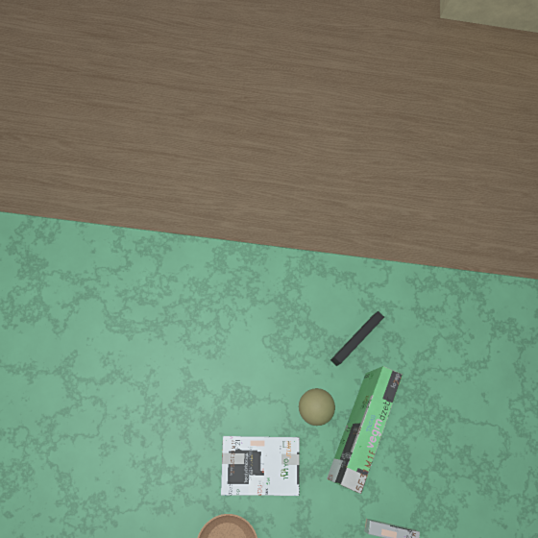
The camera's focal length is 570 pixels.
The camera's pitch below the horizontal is 73°.
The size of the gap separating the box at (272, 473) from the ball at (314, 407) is 2.6 cm.
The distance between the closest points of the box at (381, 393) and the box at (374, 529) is 5.4 cm.
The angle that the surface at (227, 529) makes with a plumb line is 90°.
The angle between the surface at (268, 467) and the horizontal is 0°.
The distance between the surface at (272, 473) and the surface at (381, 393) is 19.8 cm.
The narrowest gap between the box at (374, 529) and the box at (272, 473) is 11.5 cm.
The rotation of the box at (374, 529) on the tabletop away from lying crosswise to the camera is 12°.
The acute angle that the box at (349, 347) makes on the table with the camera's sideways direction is 45°.
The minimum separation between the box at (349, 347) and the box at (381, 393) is 4.2 cm.
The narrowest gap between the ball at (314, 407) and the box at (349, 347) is 4.8 cm.
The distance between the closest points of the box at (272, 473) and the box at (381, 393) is 4.9 cm.
